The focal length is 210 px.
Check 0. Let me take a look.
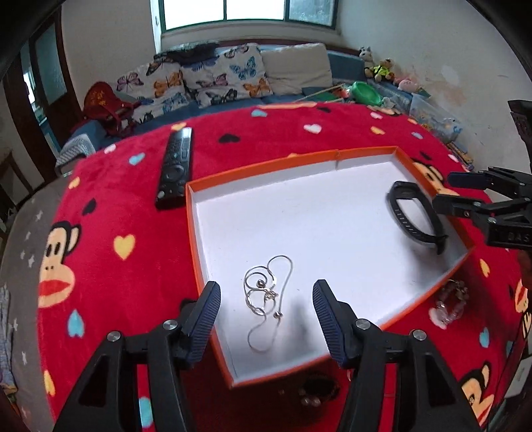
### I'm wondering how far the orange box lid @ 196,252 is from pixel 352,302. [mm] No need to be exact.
140 mm

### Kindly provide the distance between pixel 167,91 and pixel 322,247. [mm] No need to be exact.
1530 mm

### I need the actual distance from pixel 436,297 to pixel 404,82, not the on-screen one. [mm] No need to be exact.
1975 mm

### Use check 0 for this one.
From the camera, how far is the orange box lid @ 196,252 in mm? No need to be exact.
164 mm

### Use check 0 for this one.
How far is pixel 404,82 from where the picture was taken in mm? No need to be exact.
1126 mm

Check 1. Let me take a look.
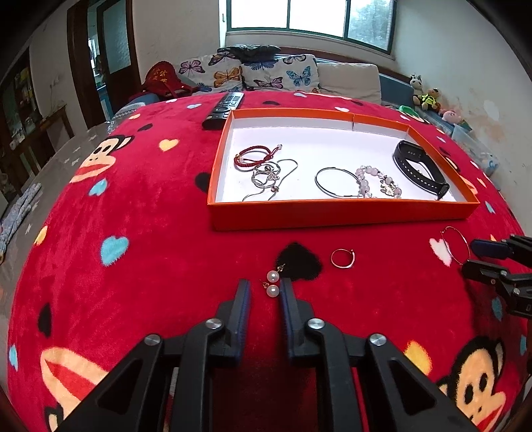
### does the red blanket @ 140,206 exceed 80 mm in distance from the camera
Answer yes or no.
Yes

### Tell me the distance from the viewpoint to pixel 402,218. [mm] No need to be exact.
155 mm

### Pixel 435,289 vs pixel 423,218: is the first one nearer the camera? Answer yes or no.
Yes

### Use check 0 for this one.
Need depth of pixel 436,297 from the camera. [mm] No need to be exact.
154 mm

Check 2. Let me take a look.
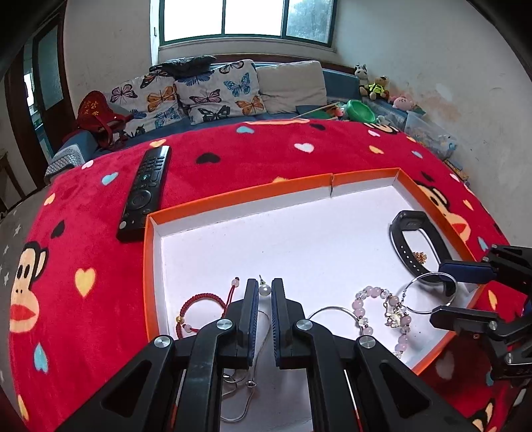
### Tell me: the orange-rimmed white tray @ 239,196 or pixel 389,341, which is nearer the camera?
Pixel 389,341

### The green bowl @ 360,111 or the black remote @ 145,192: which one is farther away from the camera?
The green bowl

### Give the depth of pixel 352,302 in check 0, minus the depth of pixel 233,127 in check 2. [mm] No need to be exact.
-170 mm

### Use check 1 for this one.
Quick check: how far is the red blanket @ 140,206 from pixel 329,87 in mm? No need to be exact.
1739 mm

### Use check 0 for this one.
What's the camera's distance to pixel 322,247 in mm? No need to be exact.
189 mm

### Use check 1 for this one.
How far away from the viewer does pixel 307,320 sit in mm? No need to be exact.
80 mm

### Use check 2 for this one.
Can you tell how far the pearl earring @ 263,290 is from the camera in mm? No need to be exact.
144 mm

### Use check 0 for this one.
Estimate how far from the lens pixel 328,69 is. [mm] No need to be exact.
1277 mm

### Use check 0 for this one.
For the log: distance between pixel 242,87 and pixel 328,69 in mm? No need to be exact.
794 mm

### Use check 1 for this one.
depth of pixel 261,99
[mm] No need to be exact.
355 mm

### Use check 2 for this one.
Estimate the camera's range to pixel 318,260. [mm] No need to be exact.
167 mm

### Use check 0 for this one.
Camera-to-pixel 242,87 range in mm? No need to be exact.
1163 mm

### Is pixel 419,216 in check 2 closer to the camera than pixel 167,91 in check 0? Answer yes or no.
Yes

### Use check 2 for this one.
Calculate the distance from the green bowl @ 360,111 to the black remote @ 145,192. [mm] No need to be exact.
1643 mm

